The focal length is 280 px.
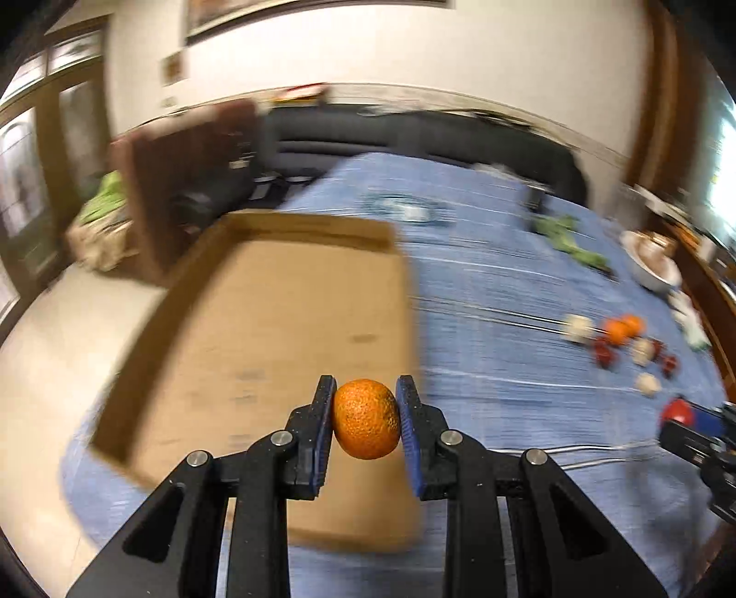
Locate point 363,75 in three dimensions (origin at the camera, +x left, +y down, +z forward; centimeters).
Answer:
(1.6, -132.7, 119.7)

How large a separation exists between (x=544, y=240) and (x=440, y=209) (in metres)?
0.193

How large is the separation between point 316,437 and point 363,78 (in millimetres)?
1761

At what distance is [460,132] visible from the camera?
3.626 ft

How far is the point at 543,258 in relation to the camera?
0.361 meters

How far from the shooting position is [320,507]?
0.138m

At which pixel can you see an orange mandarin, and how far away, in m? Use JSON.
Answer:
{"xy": [367, 426], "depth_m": 0.097}

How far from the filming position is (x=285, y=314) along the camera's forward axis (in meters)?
0.245

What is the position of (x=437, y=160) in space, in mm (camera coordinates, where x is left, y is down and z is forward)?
(-338, -710, 1190)

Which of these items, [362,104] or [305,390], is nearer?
[305,390]

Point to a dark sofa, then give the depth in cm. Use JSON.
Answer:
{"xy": [414, 134], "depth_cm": 115.7}

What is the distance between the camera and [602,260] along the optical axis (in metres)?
0.368

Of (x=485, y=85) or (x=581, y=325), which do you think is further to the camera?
(x=485, y=85)

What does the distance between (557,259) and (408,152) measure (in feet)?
3.558

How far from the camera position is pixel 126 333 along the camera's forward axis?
112.7cm

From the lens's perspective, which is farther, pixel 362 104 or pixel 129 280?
pixel 129 280

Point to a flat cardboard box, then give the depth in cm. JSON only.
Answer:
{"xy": [276, 322], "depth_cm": 23.7}

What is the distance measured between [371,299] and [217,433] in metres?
0.180

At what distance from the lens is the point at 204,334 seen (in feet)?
0.717

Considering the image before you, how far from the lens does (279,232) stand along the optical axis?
12.28 inches
